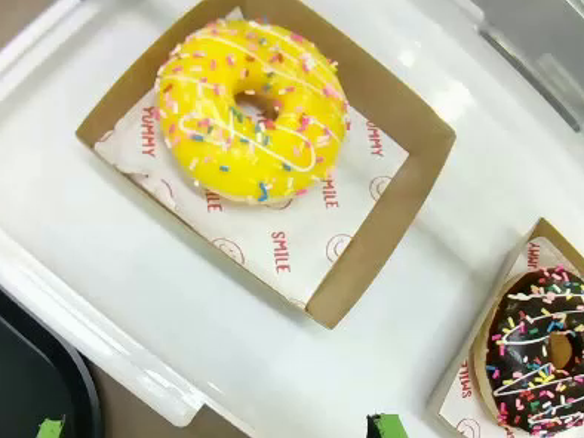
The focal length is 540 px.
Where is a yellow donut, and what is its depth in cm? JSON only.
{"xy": [246, 159], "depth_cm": 23.2}
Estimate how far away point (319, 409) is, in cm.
25.6
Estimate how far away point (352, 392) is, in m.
0.262
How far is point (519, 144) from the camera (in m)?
0.314
